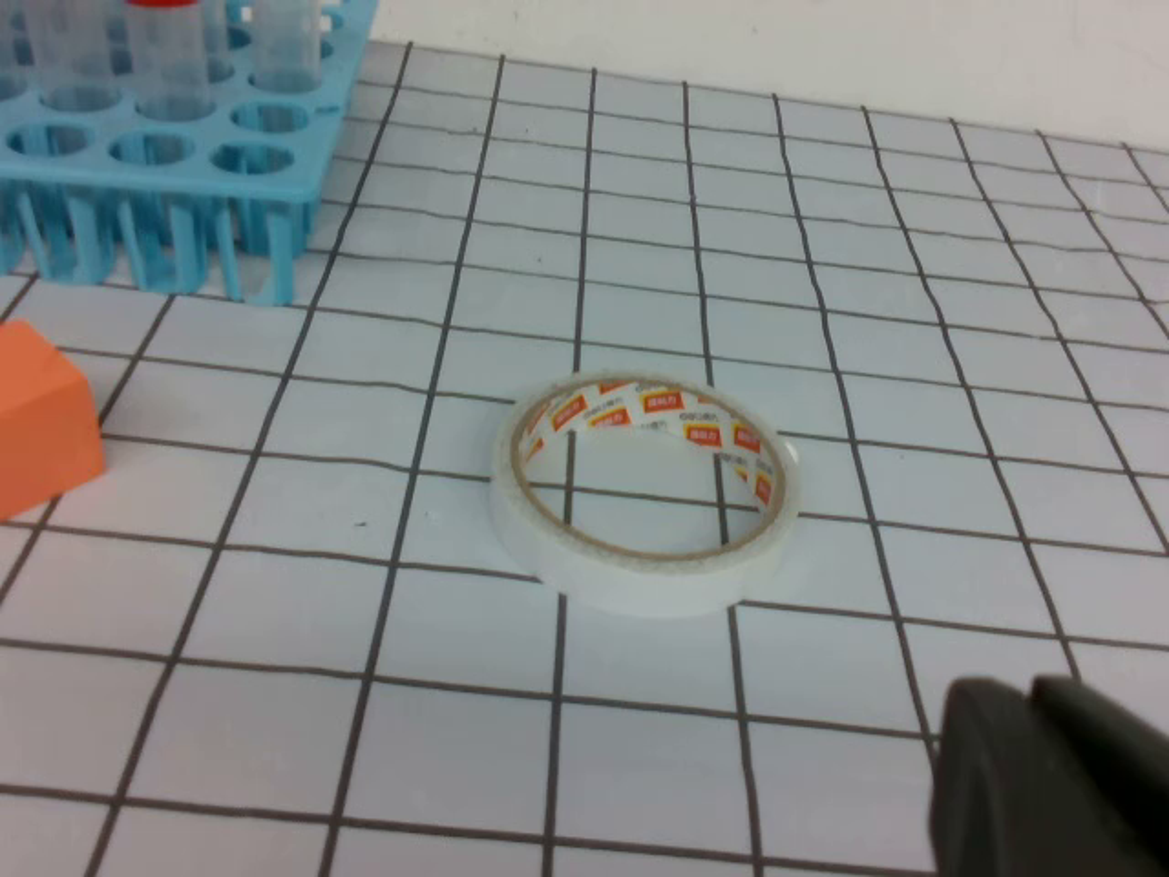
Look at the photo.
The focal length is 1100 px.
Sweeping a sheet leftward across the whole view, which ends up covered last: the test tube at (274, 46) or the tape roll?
the test tube
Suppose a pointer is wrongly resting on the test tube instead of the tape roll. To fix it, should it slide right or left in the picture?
right
